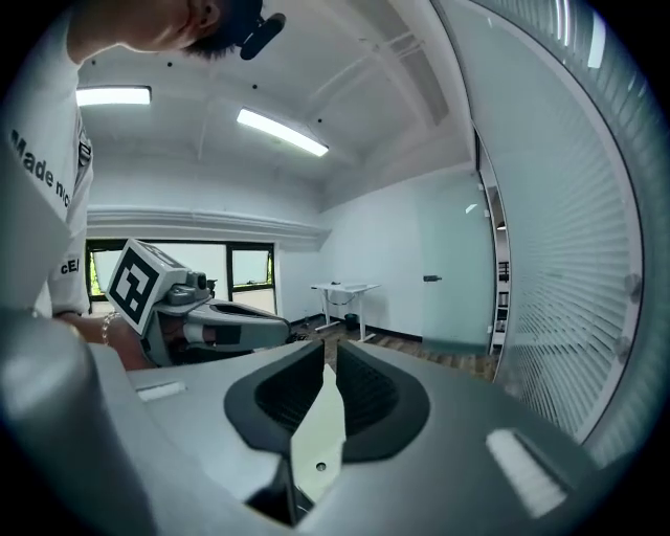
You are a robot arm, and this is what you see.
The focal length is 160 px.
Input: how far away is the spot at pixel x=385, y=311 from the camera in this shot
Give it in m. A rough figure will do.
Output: 2.5 m
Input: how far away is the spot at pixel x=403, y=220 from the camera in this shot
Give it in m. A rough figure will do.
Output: 2.2 m
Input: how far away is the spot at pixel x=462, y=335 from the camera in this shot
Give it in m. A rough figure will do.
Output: 1.6 m
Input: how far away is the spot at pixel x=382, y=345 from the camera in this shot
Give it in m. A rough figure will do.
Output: 2.1 m
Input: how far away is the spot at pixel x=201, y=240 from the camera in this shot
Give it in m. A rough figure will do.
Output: 2.2 m
